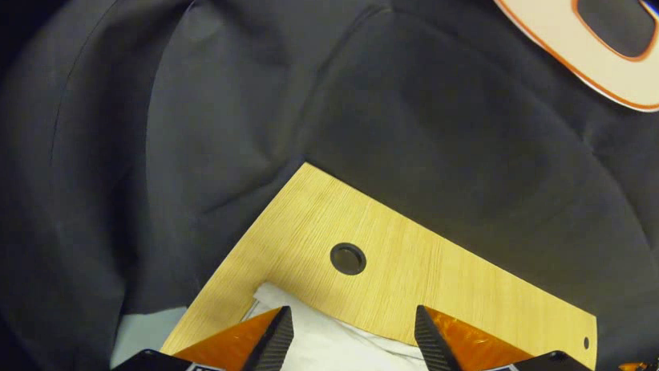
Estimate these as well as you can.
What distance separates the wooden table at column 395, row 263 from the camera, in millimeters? 352 millimeters
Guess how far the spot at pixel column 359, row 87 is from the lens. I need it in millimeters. 287 millimeters
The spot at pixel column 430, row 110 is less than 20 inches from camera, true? yes
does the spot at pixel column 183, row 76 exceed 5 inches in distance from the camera yes
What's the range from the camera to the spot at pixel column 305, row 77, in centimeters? 28.5 centimeters
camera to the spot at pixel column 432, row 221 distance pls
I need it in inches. 16.3 inches
